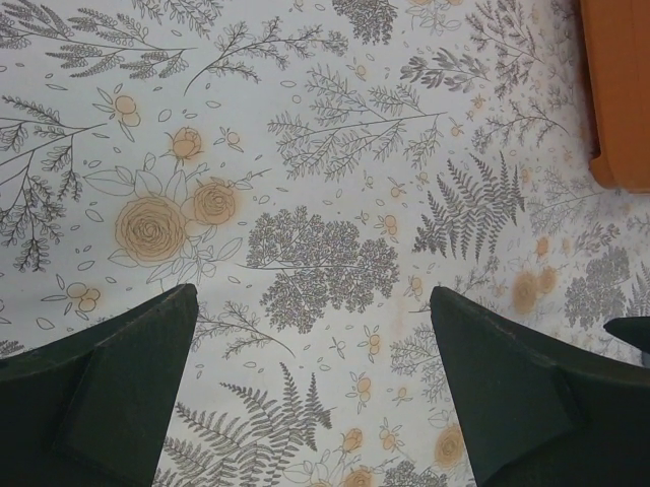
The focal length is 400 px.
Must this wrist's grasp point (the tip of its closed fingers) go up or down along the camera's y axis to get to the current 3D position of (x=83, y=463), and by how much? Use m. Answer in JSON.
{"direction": "down", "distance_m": 0.026}

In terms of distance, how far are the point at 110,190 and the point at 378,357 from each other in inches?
8.99

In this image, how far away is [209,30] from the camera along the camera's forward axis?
9.63 inches

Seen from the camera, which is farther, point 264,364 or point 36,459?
point 264,364

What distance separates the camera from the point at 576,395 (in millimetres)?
67

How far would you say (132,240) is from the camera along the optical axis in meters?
0.23

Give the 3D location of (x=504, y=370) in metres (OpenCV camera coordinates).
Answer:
(0.044, 0.029, 0.093)

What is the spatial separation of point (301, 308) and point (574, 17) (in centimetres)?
44.3

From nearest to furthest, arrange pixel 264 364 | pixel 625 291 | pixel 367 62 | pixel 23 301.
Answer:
pixel 23 301 < pixel 264 364 < pixel 367 62 < pixel 625 291

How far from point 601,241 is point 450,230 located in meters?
0.27

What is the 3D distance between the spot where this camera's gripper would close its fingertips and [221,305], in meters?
0.12

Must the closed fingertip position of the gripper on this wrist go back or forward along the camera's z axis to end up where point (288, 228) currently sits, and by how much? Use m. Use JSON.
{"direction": "forward", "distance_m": 0.128}

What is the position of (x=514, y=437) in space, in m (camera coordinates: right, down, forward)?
(0.044, 0.043, 0.088)

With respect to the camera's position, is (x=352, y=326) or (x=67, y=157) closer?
(x=67, y=157)

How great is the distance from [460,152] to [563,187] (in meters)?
0.17

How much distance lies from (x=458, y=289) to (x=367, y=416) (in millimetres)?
139

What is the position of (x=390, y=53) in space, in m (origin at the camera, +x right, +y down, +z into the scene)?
(0.058, -0.154, 0.313)

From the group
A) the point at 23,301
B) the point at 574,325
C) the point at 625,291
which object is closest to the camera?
the point at 23,301

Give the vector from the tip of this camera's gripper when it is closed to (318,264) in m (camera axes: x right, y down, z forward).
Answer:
(0.002, -0.006, 0.142)

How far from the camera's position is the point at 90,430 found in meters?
0.08

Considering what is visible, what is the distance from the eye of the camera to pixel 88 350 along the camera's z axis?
0.09m

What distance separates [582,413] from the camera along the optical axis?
0.214ft

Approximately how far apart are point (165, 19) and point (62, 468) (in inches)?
9.45

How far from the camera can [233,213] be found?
25.8cm

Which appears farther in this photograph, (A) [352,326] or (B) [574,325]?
(B) [574,325]

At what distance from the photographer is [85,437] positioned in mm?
80

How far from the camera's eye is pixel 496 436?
9.7cm
